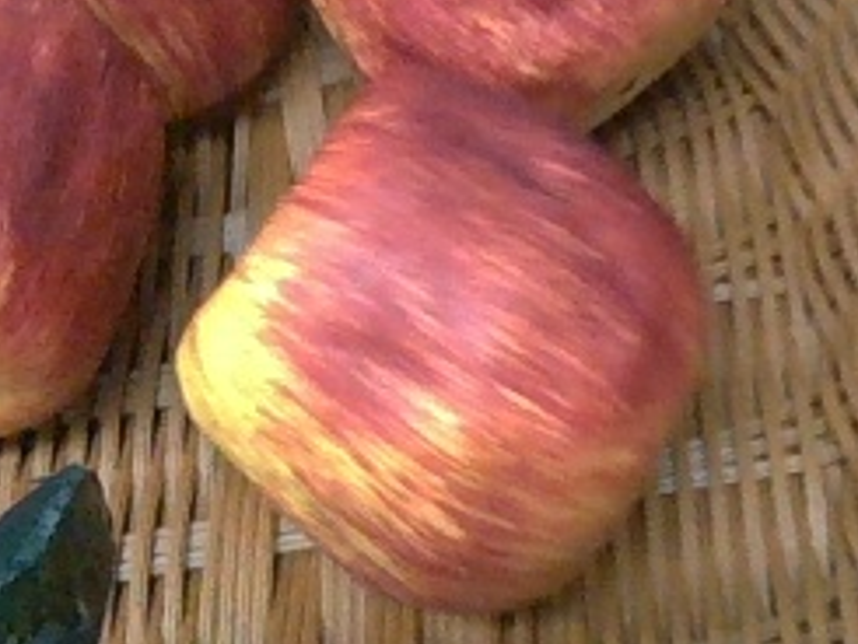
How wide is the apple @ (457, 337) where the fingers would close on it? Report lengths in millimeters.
61
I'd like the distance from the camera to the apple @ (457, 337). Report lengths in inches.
6.8
